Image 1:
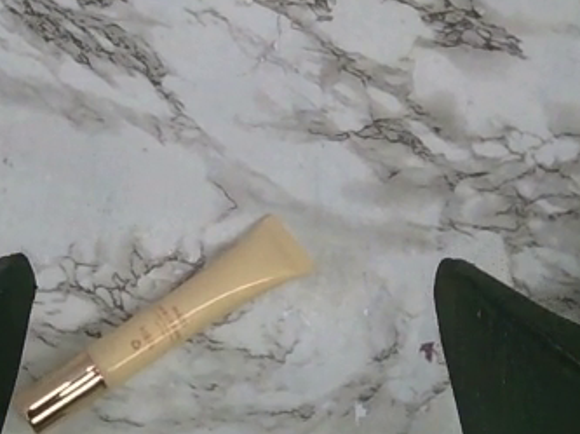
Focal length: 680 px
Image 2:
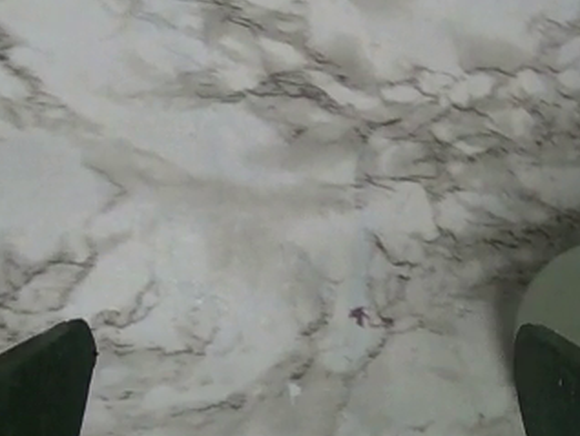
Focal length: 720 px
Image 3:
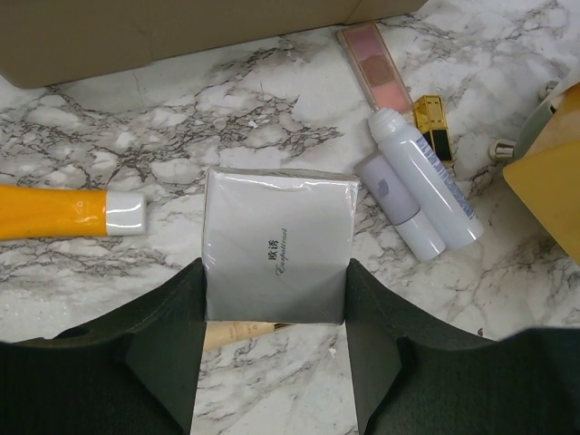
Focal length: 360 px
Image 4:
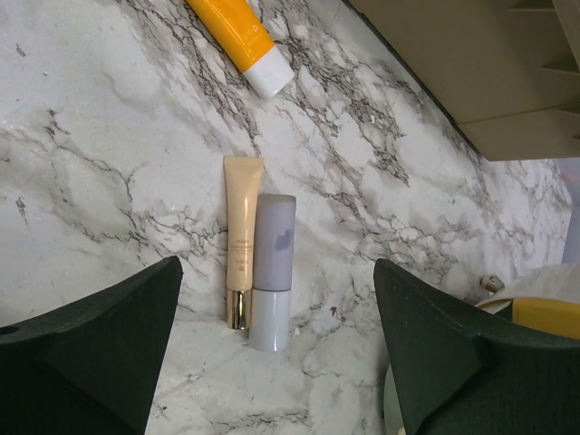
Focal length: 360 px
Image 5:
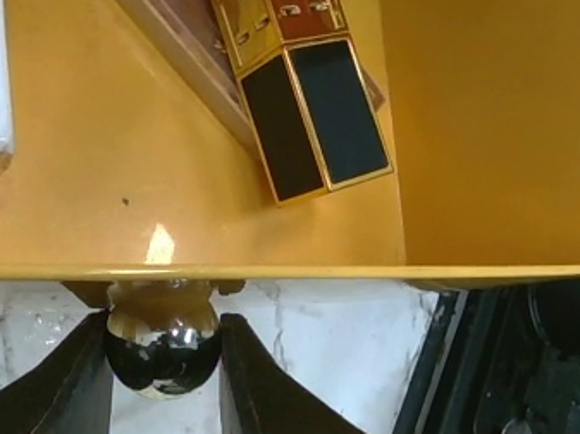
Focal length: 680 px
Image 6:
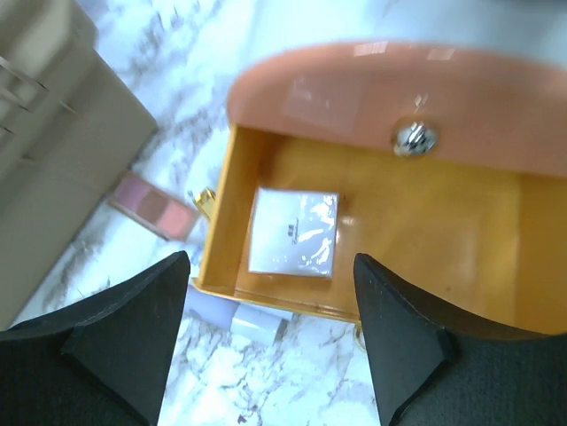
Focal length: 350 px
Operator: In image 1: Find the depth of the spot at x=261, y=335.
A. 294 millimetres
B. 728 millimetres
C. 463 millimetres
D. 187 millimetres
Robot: A
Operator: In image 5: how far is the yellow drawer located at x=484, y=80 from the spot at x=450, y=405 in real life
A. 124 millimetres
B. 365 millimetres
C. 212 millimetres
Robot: C
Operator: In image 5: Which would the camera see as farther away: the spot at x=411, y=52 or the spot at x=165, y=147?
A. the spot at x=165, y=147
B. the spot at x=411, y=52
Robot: B
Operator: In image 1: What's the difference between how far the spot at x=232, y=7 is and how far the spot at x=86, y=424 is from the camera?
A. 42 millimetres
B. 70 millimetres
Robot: A
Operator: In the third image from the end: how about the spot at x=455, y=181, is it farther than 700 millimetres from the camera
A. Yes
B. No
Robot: B
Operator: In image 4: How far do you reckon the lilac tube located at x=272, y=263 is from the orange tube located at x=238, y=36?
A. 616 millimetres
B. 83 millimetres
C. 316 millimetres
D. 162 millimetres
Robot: D
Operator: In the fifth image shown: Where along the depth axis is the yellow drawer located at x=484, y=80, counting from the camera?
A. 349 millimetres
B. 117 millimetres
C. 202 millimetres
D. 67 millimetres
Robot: C
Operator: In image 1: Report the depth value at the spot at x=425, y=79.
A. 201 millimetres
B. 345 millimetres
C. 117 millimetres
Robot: B
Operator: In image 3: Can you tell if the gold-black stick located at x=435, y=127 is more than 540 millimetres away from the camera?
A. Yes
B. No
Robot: B
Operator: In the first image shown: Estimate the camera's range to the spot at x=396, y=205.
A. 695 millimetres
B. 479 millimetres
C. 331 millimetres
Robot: C
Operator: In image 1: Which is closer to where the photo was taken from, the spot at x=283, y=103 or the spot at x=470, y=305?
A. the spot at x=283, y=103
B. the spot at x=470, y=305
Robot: B
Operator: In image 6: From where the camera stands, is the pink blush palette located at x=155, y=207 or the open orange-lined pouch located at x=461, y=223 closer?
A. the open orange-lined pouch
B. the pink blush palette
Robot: A
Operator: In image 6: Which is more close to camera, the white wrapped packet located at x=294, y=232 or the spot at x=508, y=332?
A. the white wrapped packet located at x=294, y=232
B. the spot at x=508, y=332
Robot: B
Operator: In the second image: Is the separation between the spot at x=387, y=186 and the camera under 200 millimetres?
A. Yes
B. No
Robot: B
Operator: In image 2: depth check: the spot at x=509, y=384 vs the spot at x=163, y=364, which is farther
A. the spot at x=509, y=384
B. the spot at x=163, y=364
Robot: A
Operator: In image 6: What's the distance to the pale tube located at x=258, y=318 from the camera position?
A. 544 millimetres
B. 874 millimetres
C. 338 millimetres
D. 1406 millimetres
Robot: C
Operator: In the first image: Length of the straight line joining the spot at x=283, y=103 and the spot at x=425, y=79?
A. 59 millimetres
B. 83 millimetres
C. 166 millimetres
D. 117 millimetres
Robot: B
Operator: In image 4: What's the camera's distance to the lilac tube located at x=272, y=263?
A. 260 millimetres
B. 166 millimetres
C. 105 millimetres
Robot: A
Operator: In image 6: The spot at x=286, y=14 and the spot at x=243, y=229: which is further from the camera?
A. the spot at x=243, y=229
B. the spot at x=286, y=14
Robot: A
